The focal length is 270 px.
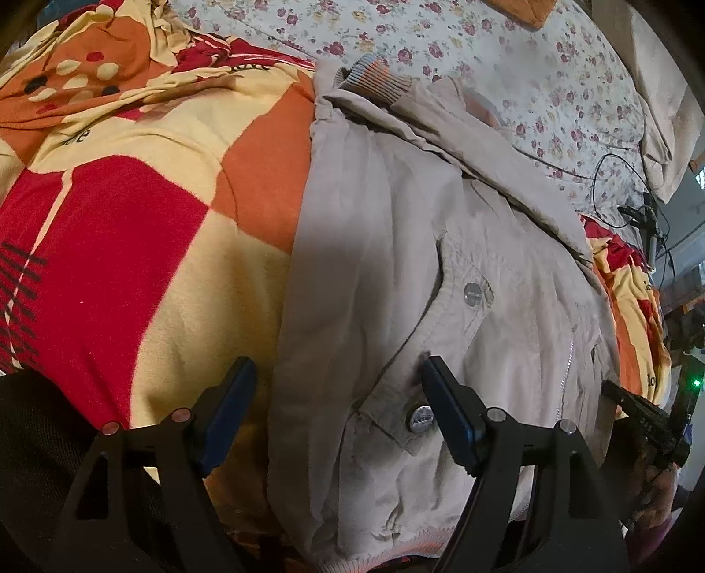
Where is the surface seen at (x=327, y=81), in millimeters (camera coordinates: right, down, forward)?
(-13, -208, 214)

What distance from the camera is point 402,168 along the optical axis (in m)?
0.18

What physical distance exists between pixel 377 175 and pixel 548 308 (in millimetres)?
153

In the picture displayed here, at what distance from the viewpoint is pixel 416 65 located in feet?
1.03

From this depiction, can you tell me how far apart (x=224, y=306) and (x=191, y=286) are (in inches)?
0.74

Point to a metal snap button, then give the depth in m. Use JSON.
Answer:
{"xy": [420, 420], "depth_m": 0.108}

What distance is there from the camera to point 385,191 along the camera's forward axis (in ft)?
0.53

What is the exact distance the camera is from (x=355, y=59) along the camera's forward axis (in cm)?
31.4

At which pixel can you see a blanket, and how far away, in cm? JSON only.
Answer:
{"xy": [124, 229], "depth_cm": 10.4}

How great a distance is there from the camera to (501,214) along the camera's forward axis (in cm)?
19.2

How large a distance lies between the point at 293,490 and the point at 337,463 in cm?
2.3

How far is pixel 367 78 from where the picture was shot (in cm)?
18.0

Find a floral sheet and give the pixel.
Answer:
(507,57)

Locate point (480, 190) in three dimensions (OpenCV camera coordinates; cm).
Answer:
(12.4, -8.6, 20.5)

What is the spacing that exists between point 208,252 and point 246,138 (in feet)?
0.33

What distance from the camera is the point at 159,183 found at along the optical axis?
0.12m

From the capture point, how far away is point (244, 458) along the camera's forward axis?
97 mm

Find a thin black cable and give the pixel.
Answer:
(594,185)

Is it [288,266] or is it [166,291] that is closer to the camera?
[166,291]

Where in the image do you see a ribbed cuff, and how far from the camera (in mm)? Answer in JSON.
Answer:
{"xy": [375, 84], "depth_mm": 185}

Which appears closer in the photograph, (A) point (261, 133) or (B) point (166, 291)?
(B) point (166, 291)

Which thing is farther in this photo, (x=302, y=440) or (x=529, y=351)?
(x=529, y=351)
